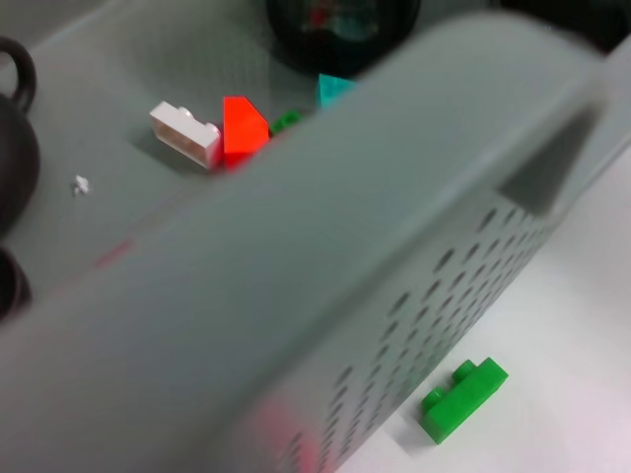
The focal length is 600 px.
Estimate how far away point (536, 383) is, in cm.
22.4
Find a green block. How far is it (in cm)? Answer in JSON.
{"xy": [464, 394], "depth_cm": 20.8}
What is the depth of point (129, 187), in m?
0.260
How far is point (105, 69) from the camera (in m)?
0.295
